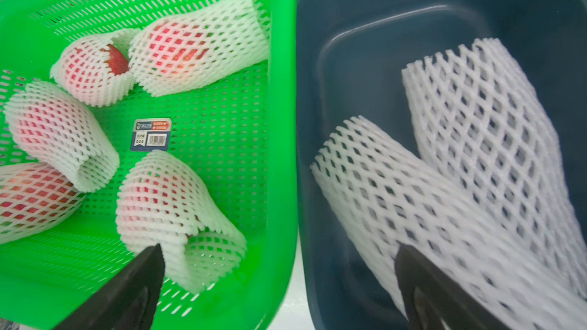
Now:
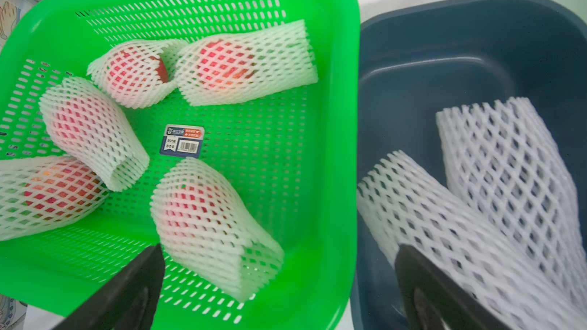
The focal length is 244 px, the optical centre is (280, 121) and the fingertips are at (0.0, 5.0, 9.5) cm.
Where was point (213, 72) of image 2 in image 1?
[163, 56]
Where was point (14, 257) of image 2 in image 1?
out of view
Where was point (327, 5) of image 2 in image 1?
out of view
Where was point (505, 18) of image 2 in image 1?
out of view
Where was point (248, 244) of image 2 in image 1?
[193, 232]
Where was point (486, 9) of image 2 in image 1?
out of view
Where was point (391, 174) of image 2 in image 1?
[346, 141]
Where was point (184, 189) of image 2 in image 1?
[140, 182]
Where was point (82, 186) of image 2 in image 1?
[53, 190]
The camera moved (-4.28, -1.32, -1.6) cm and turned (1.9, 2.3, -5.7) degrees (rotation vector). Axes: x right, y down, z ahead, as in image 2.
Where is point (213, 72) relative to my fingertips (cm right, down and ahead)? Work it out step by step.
In image 1: (163, 56)
Lens distortion: small
Corrected for the turn = (163, 56) rotated by (-1.9, -2.3, 5.7) degrees = (159, 52)
Shift in x = 159 - 213 = -54 px
Pixels from centre = 159 - 280 = -121 px
Depth = (focal length * move right - pixels from centre * move ahead) / shift = (244 * (-4.28) - (-121) * (-1.6)) / (-54) = (-1044.32 - 193.6) / (-54) = -1237.92 / (-54) = 22.9 cm
Right of the camera ~ -6.2 cm
Down from the camera ~ -4.3 cm
From the fingertips = (right, down, depth) - fingertips = (-6.2, -4.3, 22.9) - (0.0, 5.0, 9.5) = (-6.2, -9.3, 13.4) cm
Between the fingers? no
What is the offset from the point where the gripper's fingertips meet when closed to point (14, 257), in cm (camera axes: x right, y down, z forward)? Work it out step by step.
In image 1: out of view, so can't triangulate
Estimated depth ~ 20.1 cm
Right of the camera ~ -22.0 cm
Down from the camera ~ 10.5 cm
From the fingertips = (right, down, depth) - fingertips = (-22.0, 10.5, 20.1) - (0.0, 5.0, 9.5) = (-22.0, 5.5, 10.6) cm
Between the fingers? no
